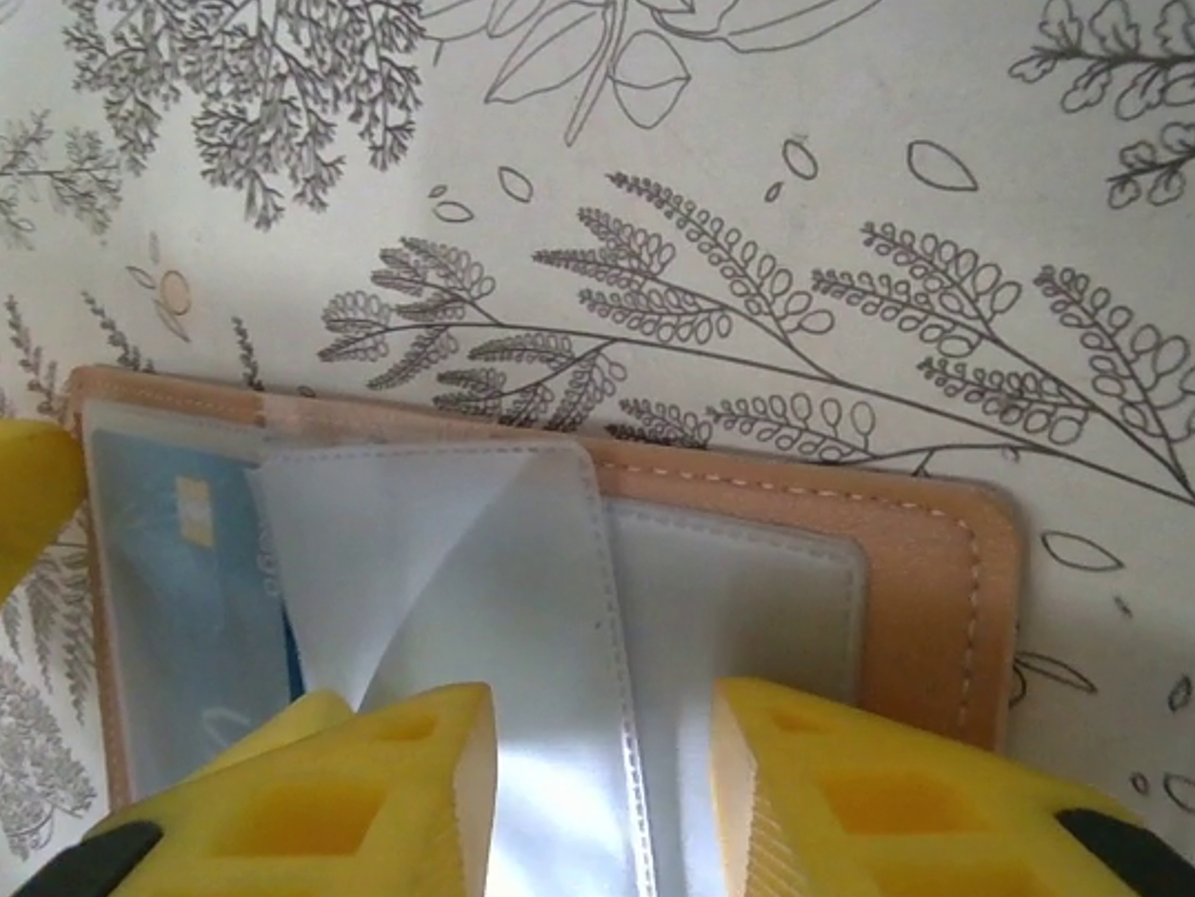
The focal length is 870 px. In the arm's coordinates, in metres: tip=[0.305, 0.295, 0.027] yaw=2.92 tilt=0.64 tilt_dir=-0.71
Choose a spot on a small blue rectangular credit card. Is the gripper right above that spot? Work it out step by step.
Small blue rectangular credit card: pixel (203, 653)
Spot straight below the gripper: (656, 679)
Offset right in the picture: about -0.092 m
Offset up in the picture: about -0.020 m (as if seen from straight overhead; perspective puts the point's pixel above the landing spot)
Picture right, in the arm's axes = (cos(yaw), sin(yaw)) = (cos(2.92), sin(2.92)) = (-0.976, 0.220)
Picture up, in the arm's axes = (-sin(yaw), cos(yaw)) = (-0.220, -0.976)
Move = offset right * picture right + offset up * picture up = -0.092 * (-0.976, 0.220) + (-0.020) * (-0.220, -0.976) = (0.094, -0.001) m
Goal = tip + move = (0.305, 0.295) + (0.094, -0.001) = (0.399, 0.294) m
Distance to move = sqrt(0.094^2 + (-0.001)^2) = 0.094 m
Lined up (within 0.02 m)? 0.094 >= 0.02, so no
